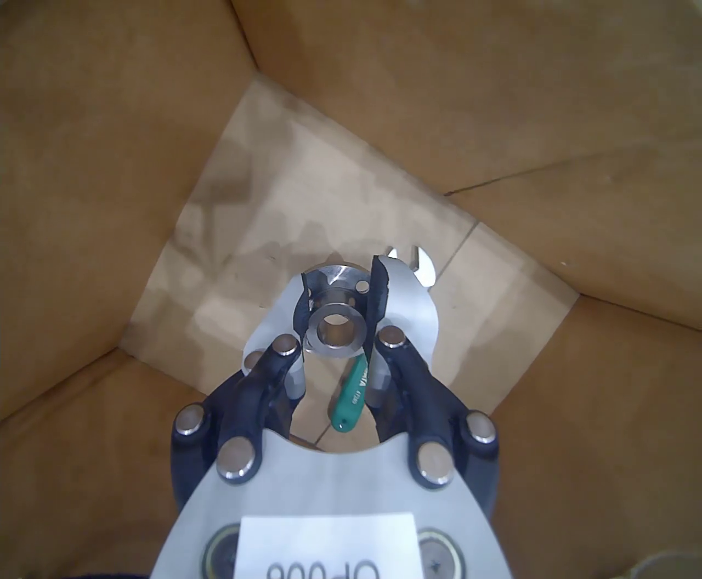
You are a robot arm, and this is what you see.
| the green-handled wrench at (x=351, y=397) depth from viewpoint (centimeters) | 20 |
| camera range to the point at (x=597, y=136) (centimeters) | 7 |
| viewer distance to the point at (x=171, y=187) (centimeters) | 15 |
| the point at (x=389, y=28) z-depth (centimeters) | 7 |
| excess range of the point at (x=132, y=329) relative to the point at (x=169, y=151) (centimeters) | 6 |
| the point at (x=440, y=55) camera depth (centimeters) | 7 |
